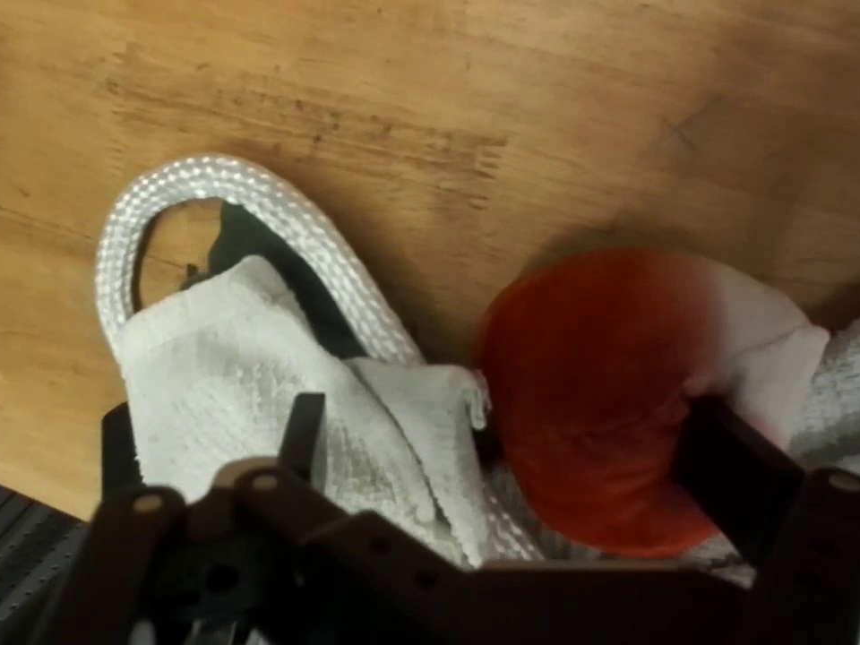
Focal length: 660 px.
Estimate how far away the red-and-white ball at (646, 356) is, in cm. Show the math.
Real span ≈ 7.8 cm
Edges: (581, 544), (682, 253)
Span in pixels = √((682 − 581)² + (544 − 253)²) = 308 px
Depth = focal length × real span / span in pixels = 660 × 7.8 / 308 = 16.7 cm
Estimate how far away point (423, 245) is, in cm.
21.2
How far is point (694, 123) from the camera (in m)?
0.174
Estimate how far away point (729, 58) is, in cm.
16.6
